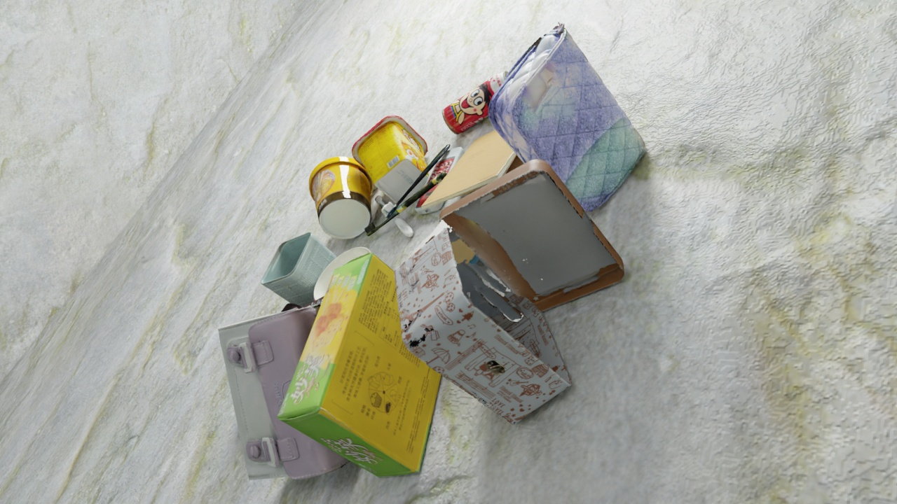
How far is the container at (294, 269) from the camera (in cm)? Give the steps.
Edge pixels: (314, 237), (282, 298)
Real size across the line of sight ≈ 11.2 cm
Size in pixels = √((314 − 282)² + (298 − 237)²) = 69 px
Focal length ≈ 640 px
Depth = focal length × real size / size in pixels = 640 × 11.2 / 69 = 103.9 cm
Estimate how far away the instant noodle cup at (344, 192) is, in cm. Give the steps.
Edge pixels: (340, 156), (340, 239)
Real size across the line of sight ≈ 15.2 cm
Size in pixels = 239 − 156 = 83 px
Depth = focal length × real size / size in pixels = 640 × 15.2 / 83 = 117.2 cm
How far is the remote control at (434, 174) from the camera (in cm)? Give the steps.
Edge pixels: (455, 146), (425, 214)
Real size across the line of sight ≈ 12.4 cm
Size in pixels = √((455 − 425)² + (214 − 146)²) = 74 px
Depth = focal length × real size / size in pixels = 640 × 12.4 / 74 = 107.2 cm
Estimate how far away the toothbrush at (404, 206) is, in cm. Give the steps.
Edge pixels: (365, 233), (446, 175)
Real size across the line of sight ≈ 16.5 cm
Size in pixels = √((446 − 365)² + (233 − 175)²) = 100 px
Depth = focal length × real size / size in pixels = 640 × 16.5 / 100 = 105.6 cm
